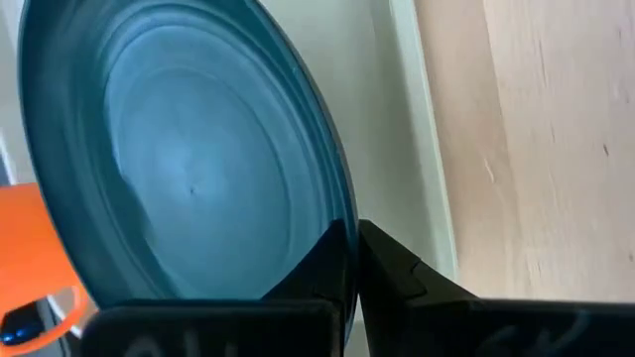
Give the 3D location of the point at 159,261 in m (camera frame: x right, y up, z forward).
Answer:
(-0.086, -0.042, 0.170)

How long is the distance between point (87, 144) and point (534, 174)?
0.734ft

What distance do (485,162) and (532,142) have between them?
2.0 centimetres

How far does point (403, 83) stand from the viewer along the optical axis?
0.496ft

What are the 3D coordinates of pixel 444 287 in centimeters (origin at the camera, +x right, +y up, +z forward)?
(2.4, -2.1, 6.3)

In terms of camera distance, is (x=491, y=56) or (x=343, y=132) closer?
(x=491, y=56)

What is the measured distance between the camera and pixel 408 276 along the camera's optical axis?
6.7 centimetres

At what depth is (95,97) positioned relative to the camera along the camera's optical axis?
0.165m

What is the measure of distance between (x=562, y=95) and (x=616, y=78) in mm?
17

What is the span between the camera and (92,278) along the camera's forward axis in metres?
0.171

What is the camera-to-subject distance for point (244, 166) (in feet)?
0.452

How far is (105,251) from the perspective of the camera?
0.175 metres

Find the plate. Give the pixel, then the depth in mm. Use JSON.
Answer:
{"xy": [189, 170], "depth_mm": 153}

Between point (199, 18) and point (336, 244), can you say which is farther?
point (199, 18)

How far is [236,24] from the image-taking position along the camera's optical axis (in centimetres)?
11.3

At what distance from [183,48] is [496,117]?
139 millimetres

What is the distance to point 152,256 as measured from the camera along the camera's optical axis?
0.172 metres

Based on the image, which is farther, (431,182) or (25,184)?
(25,184)
